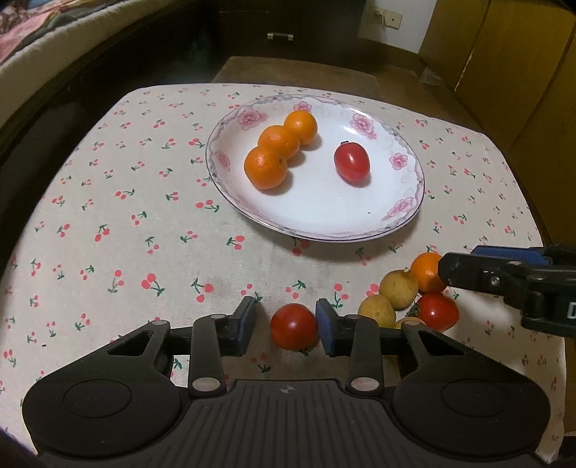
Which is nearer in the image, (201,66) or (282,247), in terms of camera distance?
(282,247)

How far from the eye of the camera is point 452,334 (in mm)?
174

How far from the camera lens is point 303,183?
22.8cm

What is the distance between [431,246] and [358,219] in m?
0.074

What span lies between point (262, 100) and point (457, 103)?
1047 millimetres

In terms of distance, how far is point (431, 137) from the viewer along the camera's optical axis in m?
0.303

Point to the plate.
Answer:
(324, 230)

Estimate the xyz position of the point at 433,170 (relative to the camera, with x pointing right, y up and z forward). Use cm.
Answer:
(17.0, 8.4, 27.1)

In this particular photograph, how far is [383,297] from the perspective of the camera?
6.45 inches

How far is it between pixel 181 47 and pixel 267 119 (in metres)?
0.632

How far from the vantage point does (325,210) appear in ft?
0.704

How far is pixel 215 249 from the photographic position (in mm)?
192

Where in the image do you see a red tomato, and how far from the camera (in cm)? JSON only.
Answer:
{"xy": [294, 326], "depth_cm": 13.9}

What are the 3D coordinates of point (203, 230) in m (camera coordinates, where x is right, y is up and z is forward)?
(-0.064, 0.010, 0.199)

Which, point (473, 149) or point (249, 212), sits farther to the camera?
point (473, 149)

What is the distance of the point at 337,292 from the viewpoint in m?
0.186

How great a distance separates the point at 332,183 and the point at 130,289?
185mm

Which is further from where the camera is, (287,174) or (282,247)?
(287,174)

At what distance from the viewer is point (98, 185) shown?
0.210 m
